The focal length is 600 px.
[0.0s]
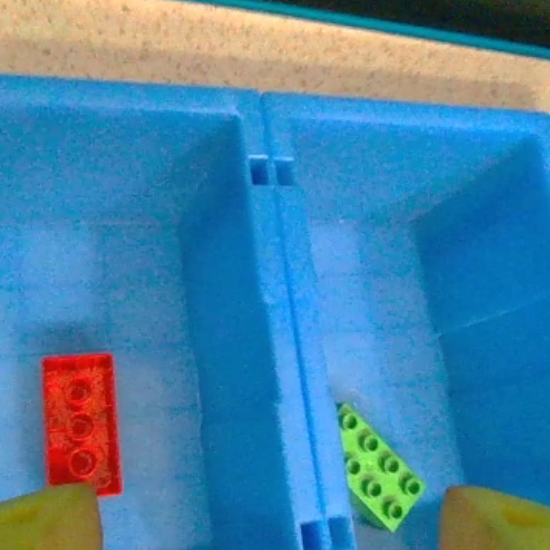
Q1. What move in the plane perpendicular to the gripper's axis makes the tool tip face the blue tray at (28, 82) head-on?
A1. 8.7 cm to the left / 4.4 cm up

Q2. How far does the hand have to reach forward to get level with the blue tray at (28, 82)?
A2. about 15.8 cm

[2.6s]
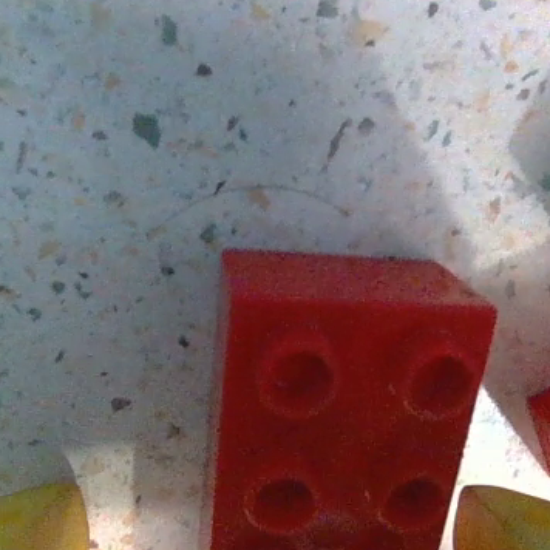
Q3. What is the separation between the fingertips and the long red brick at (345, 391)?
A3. about 3.3 cm

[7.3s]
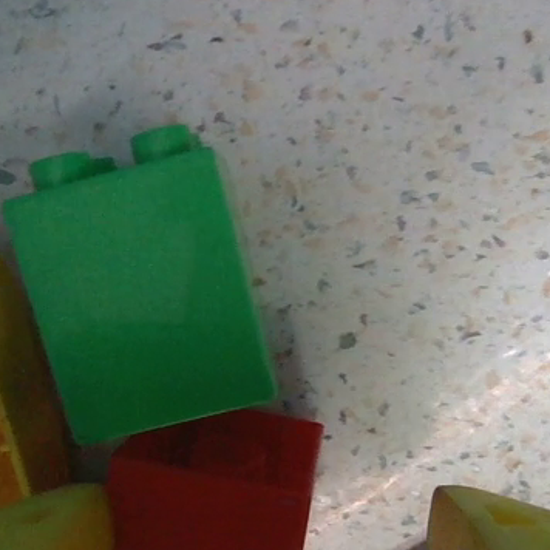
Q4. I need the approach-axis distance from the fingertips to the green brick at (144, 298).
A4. about 1.0 cm

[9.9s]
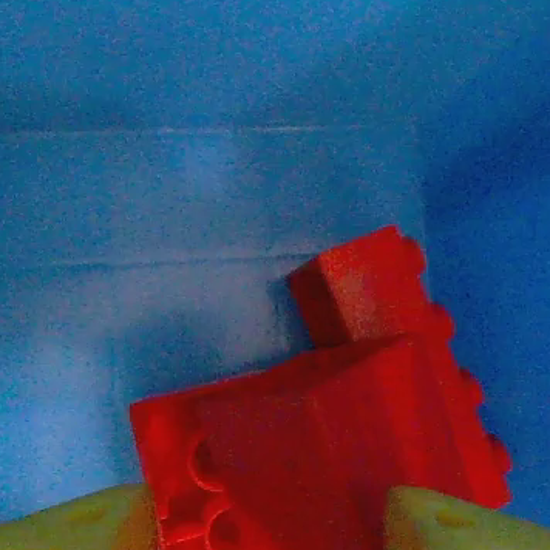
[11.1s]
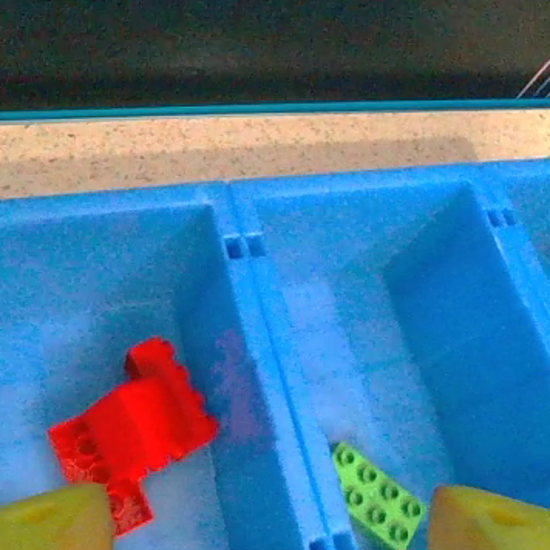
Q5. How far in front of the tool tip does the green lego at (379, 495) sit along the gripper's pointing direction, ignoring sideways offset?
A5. about 18.8 cm

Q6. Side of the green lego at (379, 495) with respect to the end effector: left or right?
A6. right

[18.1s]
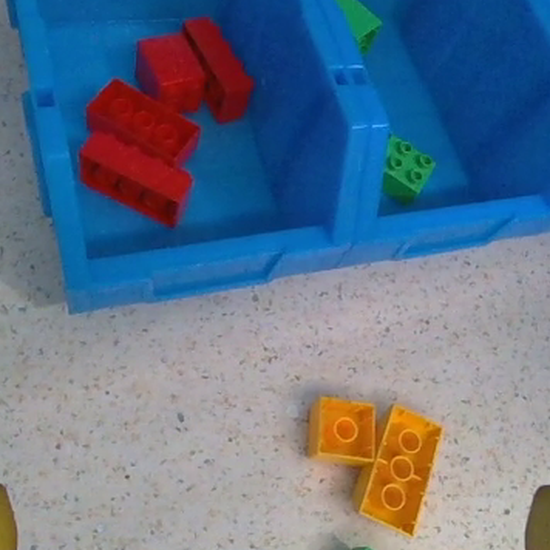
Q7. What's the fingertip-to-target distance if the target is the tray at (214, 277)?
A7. about 23.4 cm

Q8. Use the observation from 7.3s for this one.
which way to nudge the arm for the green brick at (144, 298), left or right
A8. left

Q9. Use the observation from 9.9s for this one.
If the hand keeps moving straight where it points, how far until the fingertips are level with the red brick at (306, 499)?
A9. about 0.7 cm

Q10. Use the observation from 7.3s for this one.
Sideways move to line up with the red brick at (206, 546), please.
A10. 0.9 cm to the left

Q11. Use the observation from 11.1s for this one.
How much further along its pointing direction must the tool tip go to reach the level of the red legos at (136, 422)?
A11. about 16.0 cm

